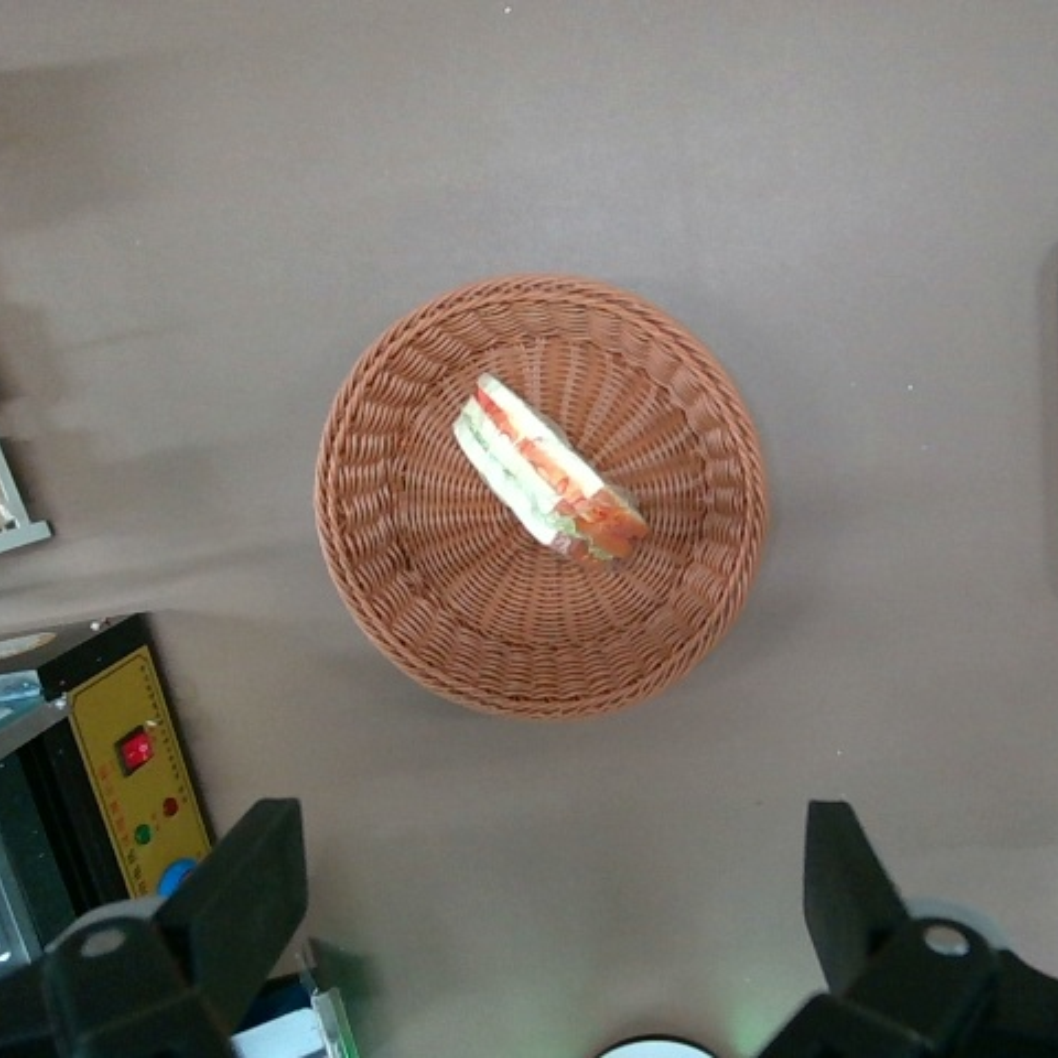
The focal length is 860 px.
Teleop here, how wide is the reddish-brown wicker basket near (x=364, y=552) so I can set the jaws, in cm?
29.1 cm

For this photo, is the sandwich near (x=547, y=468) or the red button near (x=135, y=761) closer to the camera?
the sandwich

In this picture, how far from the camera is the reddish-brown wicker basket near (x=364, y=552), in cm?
58.3 cm

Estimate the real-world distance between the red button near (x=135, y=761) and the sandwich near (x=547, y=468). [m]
0.366 m

